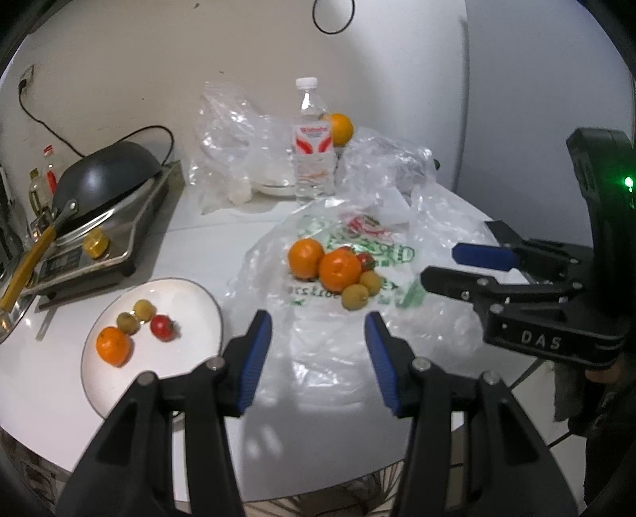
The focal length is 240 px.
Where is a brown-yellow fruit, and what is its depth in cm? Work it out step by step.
Position in the image: (356, 295)
Edges: (341, 297), (368, 297)
Span in the image = 368 - 341 = 27 px
Real span ≈ 2.8 cm
Depth = focal length × real span / span in the image = 240 × 2.8 / 27 = 24.9 cm
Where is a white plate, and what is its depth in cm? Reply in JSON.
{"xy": [179, 298], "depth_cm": 24.2}
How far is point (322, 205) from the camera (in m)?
0.314
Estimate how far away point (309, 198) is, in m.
0.388
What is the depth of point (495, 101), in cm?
38.6
